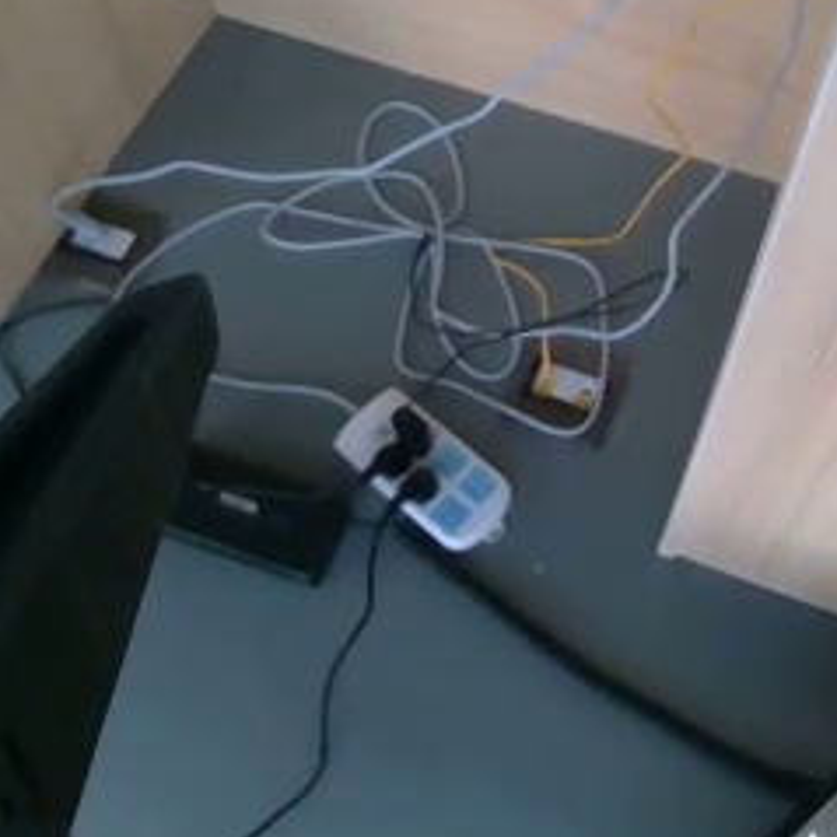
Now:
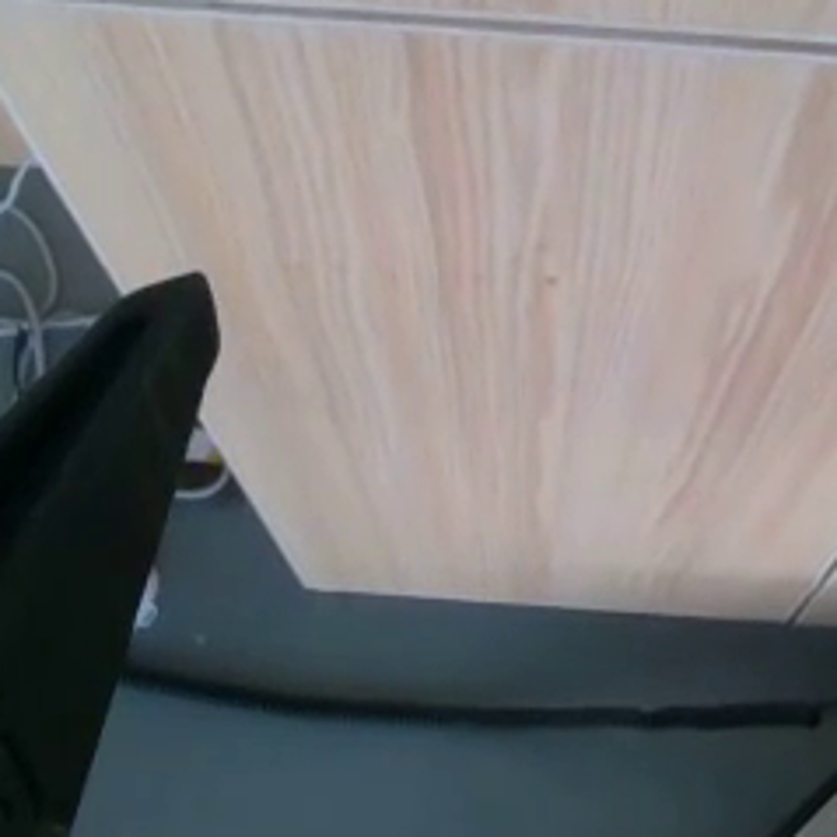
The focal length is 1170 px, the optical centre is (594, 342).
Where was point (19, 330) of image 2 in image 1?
[424, 235]
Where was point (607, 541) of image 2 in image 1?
out of view
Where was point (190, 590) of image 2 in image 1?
[537, 520]
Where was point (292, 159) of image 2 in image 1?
out of view
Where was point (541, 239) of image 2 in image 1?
out of view
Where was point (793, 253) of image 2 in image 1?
out of view
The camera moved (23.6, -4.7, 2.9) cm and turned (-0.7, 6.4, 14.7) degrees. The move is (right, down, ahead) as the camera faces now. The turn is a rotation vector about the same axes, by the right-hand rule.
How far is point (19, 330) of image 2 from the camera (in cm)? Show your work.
Match in image 1: (424, 235)
Lens distortion: small
With the camera's turn undone = (424, 235) rotated by (0.7, -6.4, -14.7) degrees = (265, 283)
Parallax in x = 265 - 19 = 246 px
Pixels from centre = 265 - 594 = -329 px
Depth = (focal length * move right - pixels from centre * move ahead) / parallax = (1170 * 23.6 - (-329) * 2.9) / 246 = (27612 - (-954.1)) / 246 = 28566.1 / 246 = 116.1 cm
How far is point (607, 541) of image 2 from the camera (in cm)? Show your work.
Match in image 1: out of view, so can't triangulate
Estimated depth ~ 86.2 cm
